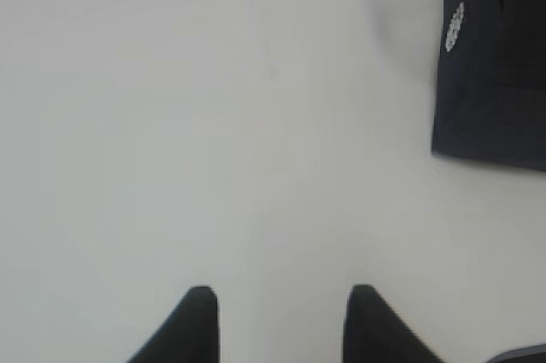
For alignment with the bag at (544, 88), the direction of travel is right.
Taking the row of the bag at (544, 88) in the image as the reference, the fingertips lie below it.
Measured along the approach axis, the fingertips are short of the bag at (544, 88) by 23.1 centimeters.
